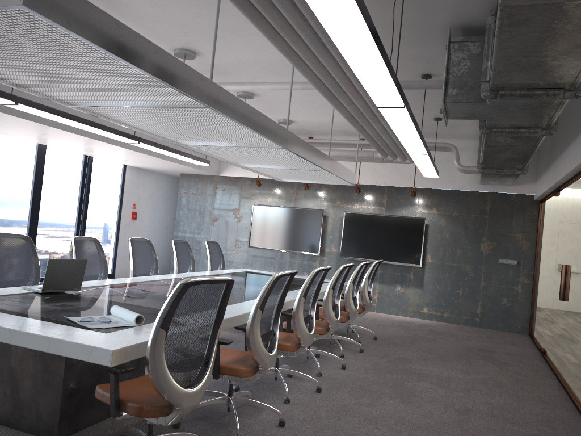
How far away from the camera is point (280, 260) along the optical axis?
424 inches

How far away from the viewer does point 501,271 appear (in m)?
9.28

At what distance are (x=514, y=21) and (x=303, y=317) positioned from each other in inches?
109

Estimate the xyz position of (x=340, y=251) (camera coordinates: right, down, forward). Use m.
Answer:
(1.02, 0.68, 10.34)

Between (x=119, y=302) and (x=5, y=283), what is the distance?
1.32 meters

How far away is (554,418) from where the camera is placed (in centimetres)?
452

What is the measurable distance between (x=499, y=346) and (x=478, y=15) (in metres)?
5.36

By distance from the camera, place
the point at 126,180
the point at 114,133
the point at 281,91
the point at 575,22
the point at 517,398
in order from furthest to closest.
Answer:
the point at 126,180, the point at 281,91, the point at 114,133, the point at 517,398, the point at 575,22

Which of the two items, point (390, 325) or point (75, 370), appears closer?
point (75, 370)

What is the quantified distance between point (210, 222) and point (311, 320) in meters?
7.07

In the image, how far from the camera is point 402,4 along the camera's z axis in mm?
3830

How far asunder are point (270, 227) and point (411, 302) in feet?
10.7

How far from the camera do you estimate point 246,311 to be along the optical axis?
4.14 meters

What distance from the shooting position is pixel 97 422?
3.45 m

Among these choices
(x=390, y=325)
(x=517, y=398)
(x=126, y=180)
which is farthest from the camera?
(x=126, y=180)

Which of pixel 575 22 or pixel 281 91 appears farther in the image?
pixel 281 91

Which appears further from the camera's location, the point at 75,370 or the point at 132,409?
the point at 75,370

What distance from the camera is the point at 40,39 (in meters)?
2.64

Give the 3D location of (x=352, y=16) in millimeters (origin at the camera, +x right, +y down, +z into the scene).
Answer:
(283, -927, 2311)

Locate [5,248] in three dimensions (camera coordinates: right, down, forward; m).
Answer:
(-2.60, 0.28, 4.59)

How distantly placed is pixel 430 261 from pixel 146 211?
6.67 m

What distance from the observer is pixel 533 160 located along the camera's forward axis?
9.21 metres

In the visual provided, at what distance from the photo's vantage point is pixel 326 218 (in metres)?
10.5
